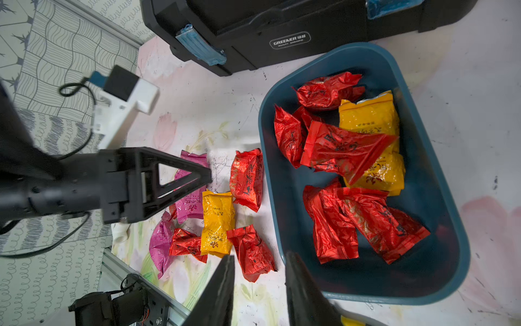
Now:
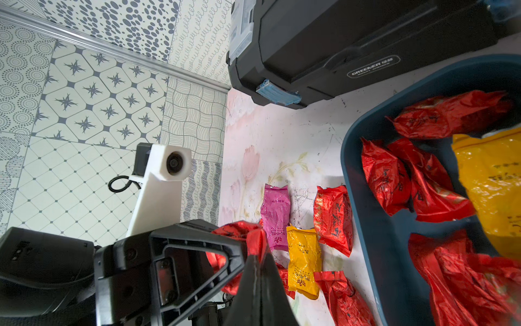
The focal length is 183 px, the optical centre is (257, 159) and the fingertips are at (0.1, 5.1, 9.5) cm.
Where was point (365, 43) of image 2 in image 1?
[286, 7]
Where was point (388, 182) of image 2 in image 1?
[294, 141]
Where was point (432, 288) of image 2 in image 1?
[315, 220]
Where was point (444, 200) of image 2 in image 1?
[328, 154]
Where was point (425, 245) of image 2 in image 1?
[313, 191]
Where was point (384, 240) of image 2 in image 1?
[286, 192]
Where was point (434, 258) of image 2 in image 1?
[318, 197]
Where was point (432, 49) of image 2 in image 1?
[329, 37]
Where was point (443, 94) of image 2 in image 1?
[330, 75]
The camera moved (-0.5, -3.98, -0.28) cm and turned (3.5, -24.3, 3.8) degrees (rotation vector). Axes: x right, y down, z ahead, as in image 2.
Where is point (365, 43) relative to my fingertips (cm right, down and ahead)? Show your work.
Match in image 1: (286, 7)
Lens distortion: small
Without the rotation = (286, 7) rotated by (-3.5, 24.3, -3.8) degrees = (361, -1)
Disparity in y = -1 − 43 = -44 px
Pixels from centre = -1 − 159 = -160 px
Depth = (focal length × move down − pixels from centre × move ahead) ÷ disparity = (183 × (-3.98) − (-160) × (-0.28)) ÷ (-44) = (-728.34 − 44.8) ÷ (-44) = -773.14 ÷ (-44) = 17.6 cm
Right of the camera ≈ 10.5 cm
Down from the camera ≈ -10.4 cm
From the fingertips = (right, down, depth) − fingertips = (10.5, -10.4, 17.6) − (0.1, 5.1, 9.5) = (10.4, -15.5, 8.1) cm
Is that point where the fingertips would close? no
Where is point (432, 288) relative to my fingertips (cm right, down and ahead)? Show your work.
Match in image 1: (315, 220)
Lens distortion: small, but non-square pixels can throw off triangulation
Depth ≈ 17.5 cm
Right of the camera ≈ 16.8 cm
Down from the camera ≈ 11.5 cm
From the fingertips = (right, down, depth) − fingertips = (16.8, 11.5, 17.5) − (0.1, 5.1, 9.5) = (16.7, 6.4, 8.0) cm
Is that point where the fingertips would close? no
